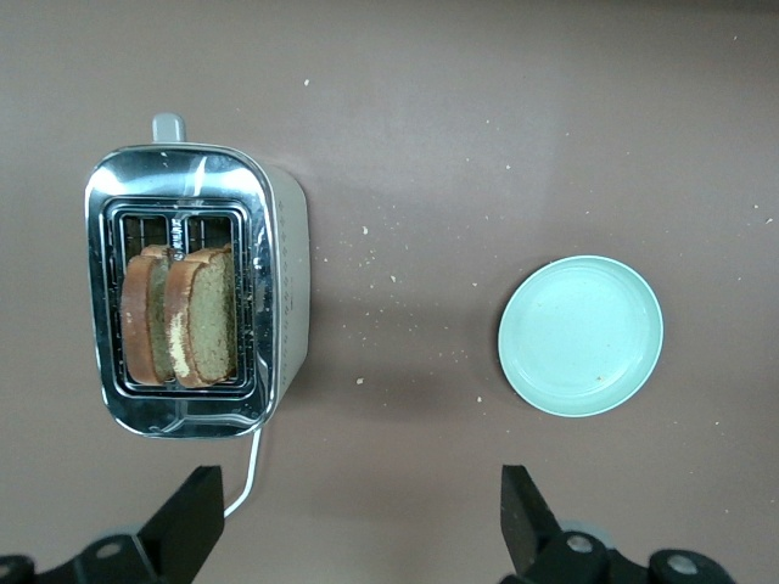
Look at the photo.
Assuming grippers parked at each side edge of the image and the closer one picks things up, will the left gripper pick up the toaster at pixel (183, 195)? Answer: yes
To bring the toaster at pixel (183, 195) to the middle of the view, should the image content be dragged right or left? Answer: right
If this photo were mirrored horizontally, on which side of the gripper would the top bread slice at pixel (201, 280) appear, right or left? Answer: right
